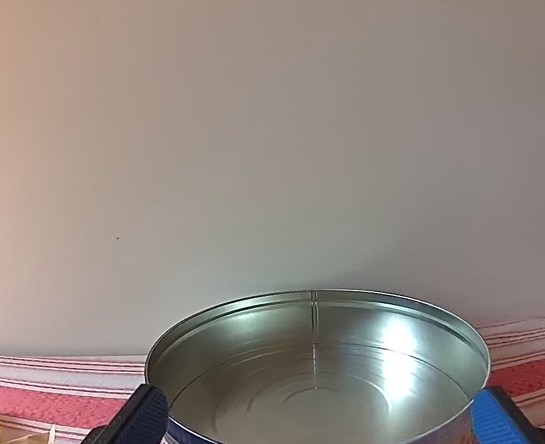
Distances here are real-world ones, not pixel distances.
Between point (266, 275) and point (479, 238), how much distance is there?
0.259 metres

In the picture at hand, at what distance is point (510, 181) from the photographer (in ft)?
1.272

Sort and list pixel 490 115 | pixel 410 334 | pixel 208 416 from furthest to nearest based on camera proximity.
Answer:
pixel 490 115
pixel 410 334
pixel 208 416

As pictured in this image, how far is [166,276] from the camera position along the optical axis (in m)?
0.390

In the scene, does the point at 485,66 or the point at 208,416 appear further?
the point at 485,66

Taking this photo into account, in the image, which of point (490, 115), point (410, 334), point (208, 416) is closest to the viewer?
point (208, 416)

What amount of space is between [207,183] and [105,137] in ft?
0.429

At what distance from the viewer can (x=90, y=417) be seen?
0.264 meters

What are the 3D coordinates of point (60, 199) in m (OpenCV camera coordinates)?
(-0.247, -0.035, 0.378)

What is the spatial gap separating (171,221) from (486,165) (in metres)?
0.365

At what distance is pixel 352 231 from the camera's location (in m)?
0.391

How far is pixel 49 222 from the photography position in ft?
1.246

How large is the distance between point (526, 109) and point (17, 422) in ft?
2.169

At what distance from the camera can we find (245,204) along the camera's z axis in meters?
0.385

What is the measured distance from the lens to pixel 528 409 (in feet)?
0.730

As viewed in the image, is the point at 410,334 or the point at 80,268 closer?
the point at 410,334

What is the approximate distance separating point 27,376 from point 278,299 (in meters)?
0.313

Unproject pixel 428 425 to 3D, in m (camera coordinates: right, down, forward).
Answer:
(0.117, 0.153, 0.231)

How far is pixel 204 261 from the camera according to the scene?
0.391 meters

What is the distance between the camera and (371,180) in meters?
0.385

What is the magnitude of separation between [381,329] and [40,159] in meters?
0.433

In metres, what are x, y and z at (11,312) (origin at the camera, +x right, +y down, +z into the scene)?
(-0.350, 0.100, 0.387)
